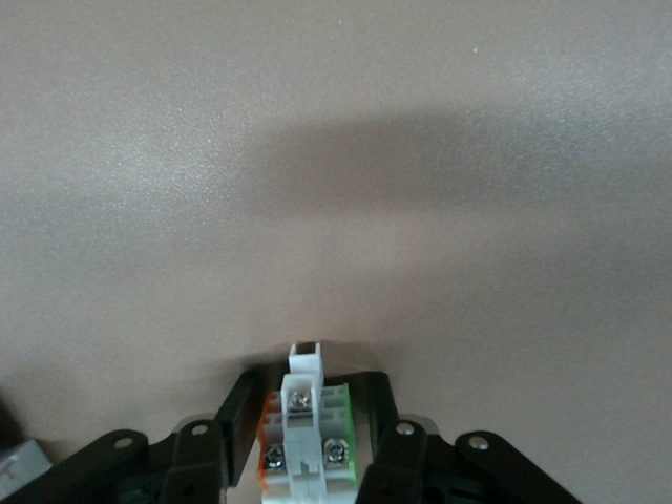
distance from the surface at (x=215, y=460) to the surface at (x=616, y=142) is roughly 155 millimetres
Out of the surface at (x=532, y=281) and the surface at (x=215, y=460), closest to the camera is the surface at (x=215, y=460).
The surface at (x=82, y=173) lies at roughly 136 millimetres from the camera.
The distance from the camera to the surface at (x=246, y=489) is 164 millimetres.
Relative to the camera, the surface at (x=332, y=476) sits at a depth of 122 millimetres.
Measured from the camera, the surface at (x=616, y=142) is 135 millimetres away.
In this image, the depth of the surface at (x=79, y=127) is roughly 132 millimetres.
